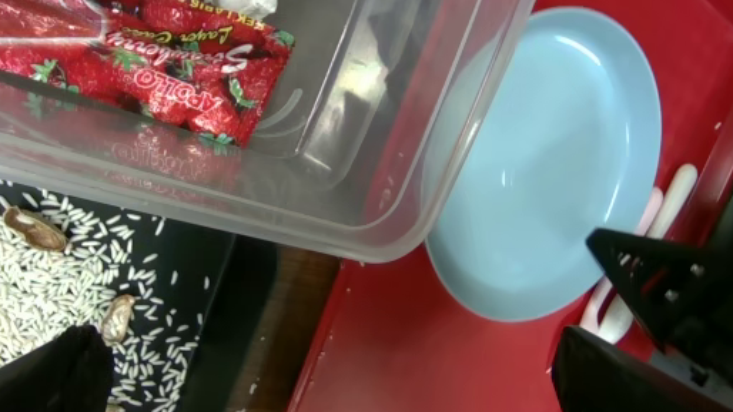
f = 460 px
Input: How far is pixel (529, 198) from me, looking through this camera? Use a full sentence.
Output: The picture puts pixel (529, 198) at a depth of 30.2 centimetres.
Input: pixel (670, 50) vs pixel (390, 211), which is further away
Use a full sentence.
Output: Of pixel (670, 50) and pixel (390, 211), the camera is farther from pixel (670, 50).
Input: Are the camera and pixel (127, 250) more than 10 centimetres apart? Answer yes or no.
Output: yes
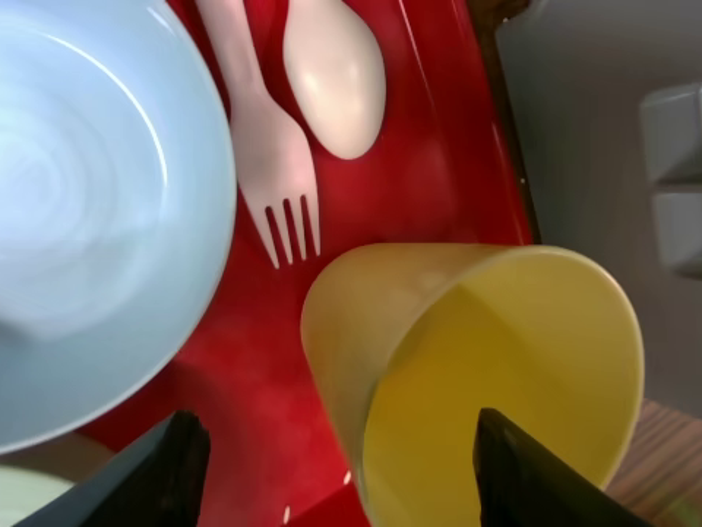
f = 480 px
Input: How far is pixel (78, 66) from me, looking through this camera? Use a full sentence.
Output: The picture puts pixel (78, 66) at a depth of 13.1 centimetres.
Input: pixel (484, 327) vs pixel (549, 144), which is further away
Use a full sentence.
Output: Of pixel (484, 327) and pixel (549, 144), the camera is farther from pixel (549, 144).
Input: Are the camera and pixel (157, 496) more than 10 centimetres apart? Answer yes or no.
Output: no
